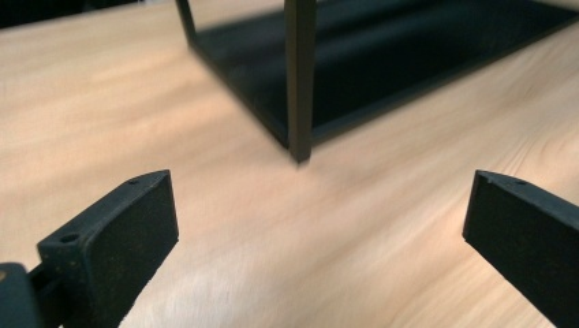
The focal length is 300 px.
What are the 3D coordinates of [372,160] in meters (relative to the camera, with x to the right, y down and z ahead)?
(0.059, -0.003, 0.210)

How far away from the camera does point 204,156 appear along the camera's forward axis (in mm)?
216

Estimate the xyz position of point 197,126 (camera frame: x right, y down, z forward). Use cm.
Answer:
(-7.4, -3.1, 23.9)

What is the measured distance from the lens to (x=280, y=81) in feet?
0.855

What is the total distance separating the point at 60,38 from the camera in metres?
0.348

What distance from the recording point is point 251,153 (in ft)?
0.714

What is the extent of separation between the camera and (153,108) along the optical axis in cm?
25.6

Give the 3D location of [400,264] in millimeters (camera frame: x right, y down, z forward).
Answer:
(59, 53, 158)

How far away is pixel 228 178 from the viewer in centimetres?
20.2

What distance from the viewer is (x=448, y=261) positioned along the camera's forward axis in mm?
158

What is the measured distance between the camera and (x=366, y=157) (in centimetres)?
21.3

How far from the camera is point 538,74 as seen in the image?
0.287 metres
